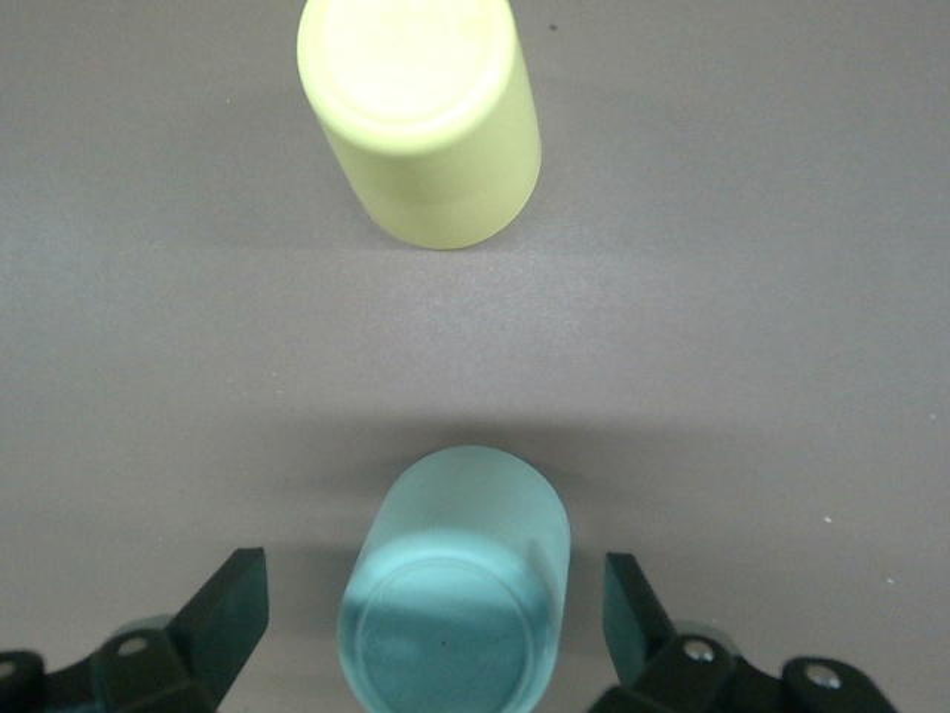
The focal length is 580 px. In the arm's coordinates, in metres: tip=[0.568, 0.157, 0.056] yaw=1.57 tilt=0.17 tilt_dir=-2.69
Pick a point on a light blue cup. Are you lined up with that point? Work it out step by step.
Light blue cup: at (453, 600)
Where the gripper would land: (441, 568)
Offset right in the image: about 0.007 m
Offset up in the image: about 0.001 m
Image right, in the arm's axes = (cos(yaw), sin(yaw)) = (cos(1.57), sin(1.57)) = (0.001, 1.000)
Image up, in the arm's axes = (-sin(yaw), cos(yaw)) = (-1.000, 0.001)
Move = offset right * image right + offset up * image up = 0.007 * (0.001, 1.000) + 0.001 * (-1.000, 0.001) = (-0.001, 0.007) m
New position = tip + move = (0.568, 0.157) + (-0.001, 0.007) = (0.567, 0.164) m
Length of the move = sqrt((-0.001)^2 + 0.007^2) = 0.007 m
Lined up (within 0.02 m)? 0.007 < 0.02, so yes
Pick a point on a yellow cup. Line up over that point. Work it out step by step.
Yellow cup: at (417, 88)
Where the gripper would land: (441, 568)
Offset right in the image: about 0.000 m
Offset up in the image: about 0.126 m
Image right, in the arm's axes = (cos(yaw), sin(yaw)) = (cos(1.57), sin(1.57)) = (0.001, 1.000)
Image up, in the arm's axes = (-sin(yaw), cos(yaw)) = (-1.000, 0.001)
Move = offset right * image right + offset up * image up = 0.000 * (0.001, 1.000) + 0.126 * (-1.000, 0.001) = (-0.126, 0.000) m
New position = tip + move = (0.568, 0.157) + (-0.126, 0.000) = (0.442, 0.157) m
Length of the move = sqrt((-0.126)^2 + 0.000^2) = 0.126 m
Lined up already (within 0.02 m)? 0.126 >= 0.02, so no
